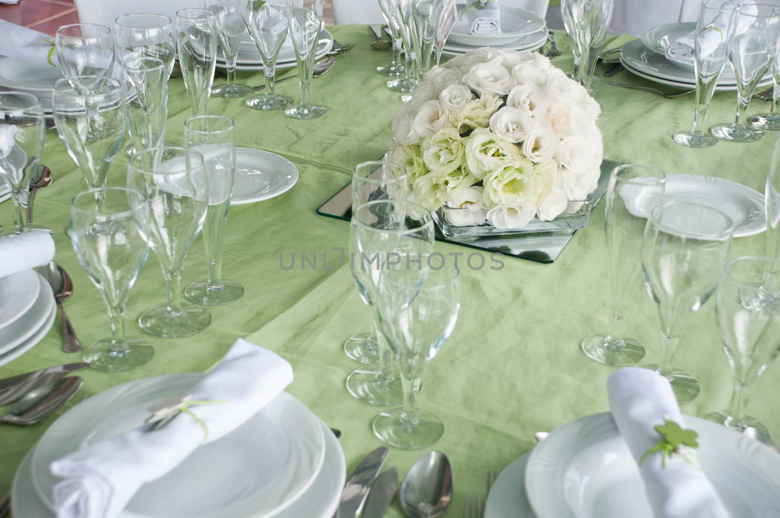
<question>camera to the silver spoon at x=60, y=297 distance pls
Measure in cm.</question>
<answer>Roughly 135.2cm</answer>
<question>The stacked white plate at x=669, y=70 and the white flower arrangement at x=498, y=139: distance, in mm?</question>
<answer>Roughly 783mm</answer>
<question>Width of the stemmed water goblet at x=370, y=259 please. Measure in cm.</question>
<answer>Roughly 8.7cm</answer>
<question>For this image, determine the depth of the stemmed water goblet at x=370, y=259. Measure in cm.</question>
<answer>Roughly 116.9cm</answer>
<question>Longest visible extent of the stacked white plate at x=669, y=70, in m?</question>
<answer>Roughly 0.277m</answer>
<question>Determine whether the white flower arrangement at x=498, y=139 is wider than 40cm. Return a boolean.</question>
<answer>False</answer>
